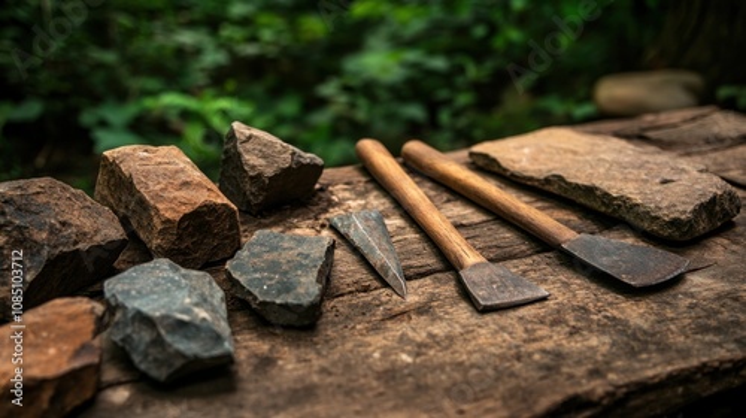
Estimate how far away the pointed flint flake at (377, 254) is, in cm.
76.9
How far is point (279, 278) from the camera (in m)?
0.68
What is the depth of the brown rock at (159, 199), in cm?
72.5
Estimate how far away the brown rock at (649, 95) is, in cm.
148.6
